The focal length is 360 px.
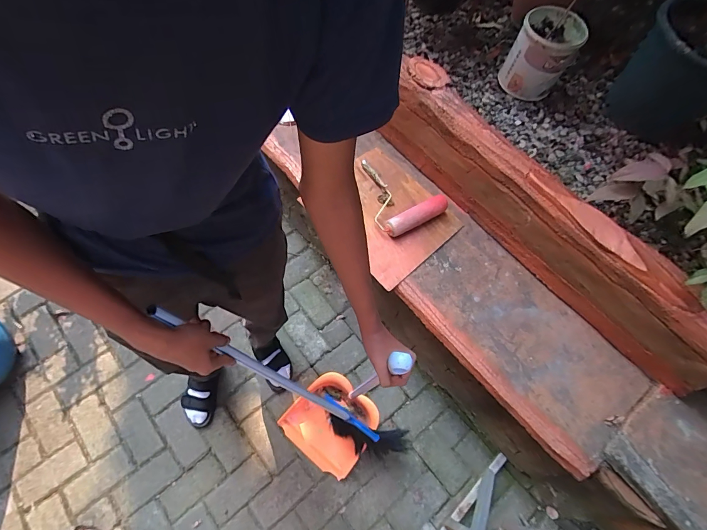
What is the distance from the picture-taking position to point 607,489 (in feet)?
3.325

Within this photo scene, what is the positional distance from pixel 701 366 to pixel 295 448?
1.194 m

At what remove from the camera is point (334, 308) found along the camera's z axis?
1.510m

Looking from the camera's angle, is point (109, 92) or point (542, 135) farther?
point (542, 135)

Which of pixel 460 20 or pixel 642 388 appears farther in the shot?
pixel 460 20

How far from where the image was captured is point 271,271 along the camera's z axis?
2.388 feet

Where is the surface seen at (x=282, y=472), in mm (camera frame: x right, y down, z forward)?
(-244, 709, 1221)

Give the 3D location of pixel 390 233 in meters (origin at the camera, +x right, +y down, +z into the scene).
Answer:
(0.121, -0.106, 1.200)

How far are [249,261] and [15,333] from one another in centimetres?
135.6

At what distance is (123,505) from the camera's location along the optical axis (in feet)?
3.772

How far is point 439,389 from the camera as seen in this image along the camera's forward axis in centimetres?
140.9

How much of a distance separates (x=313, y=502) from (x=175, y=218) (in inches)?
46.79

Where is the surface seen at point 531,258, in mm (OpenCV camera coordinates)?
(578, -21, 1183)

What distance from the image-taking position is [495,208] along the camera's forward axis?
1181mm

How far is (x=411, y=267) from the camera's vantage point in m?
1.194

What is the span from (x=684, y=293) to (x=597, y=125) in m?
0.578

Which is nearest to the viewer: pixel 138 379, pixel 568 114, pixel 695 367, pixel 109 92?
pixel 109 92

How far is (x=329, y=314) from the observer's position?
1.497 metres

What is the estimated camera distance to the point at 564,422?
1011 millimetres

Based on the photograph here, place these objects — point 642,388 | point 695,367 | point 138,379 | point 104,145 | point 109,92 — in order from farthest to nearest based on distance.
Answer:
point 138,379
point 642,388
point 695,367
point 104,145
point 109,92

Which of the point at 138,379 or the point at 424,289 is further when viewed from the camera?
the point at 138,379

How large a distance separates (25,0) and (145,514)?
1.454 meters

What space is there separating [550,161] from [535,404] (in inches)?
28.22
